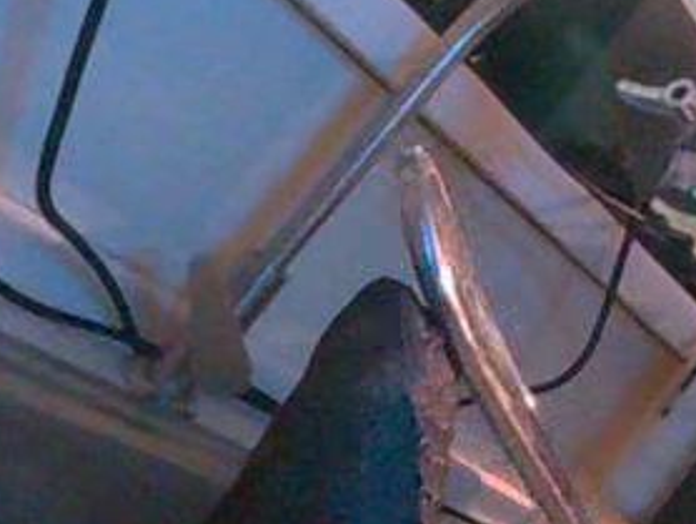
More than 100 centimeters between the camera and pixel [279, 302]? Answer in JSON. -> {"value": false}
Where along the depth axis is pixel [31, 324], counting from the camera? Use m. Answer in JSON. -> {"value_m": 0.51}
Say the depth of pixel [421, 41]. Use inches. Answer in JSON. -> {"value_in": 22}
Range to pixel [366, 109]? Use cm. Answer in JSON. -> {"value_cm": 57}
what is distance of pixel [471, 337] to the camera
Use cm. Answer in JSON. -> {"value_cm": 10}
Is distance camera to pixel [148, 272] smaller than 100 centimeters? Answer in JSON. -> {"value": true}
